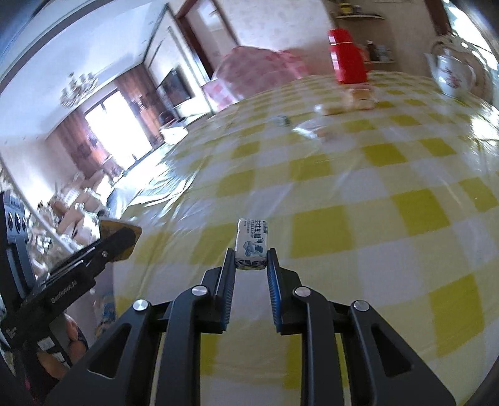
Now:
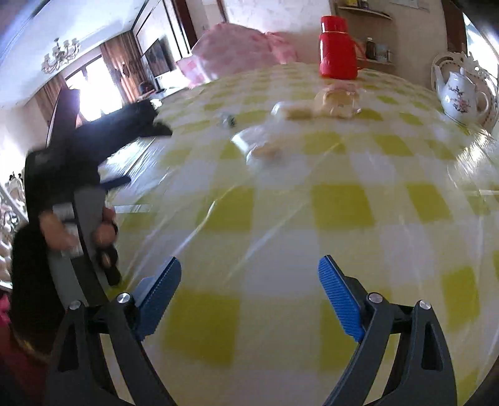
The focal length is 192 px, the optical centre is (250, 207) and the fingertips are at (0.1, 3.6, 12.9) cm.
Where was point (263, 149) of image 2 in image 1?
[321, 131]
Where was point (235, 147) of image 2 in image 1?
[298, 134]
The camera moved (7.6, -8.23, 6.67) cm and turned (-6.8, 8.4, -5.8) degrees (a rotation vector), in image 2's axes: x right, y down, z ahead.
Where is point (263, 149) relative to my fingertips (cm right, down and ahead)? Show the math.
In image 1: (321, 131)
Lens distortion: too large to triangulate
Estimated depth ≈ 22.7 cm
Right of the camera ≈ 1.6 cm
Down from the camera ≈ -7.1 cm
Offset = (right, down, depth) - fingertips = (1.6, -7.1, 22.7) - (0.1, 3.6, 12.9) = (1.5, -10.7, 9.8) cm
If I closed now, would that point be between the fingertips? no
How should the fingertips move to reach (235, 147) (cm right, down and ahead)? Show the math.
In image 1: (298, 134)
Lens distortion: too large to triangulate
Estimated depth ≈ 26.6 cm
Right of the camera ≈ -2.2 cm
Down from the camera ≈ -8.7 cm
Offset = (right, down, depth) - fingertips = (-2.2, -8.7, 26.6) - (0.1, 3.6, 12.9) = (-2.3, -12.3, 13.7) cm
If I closed now, would that point be between the fingertips? no
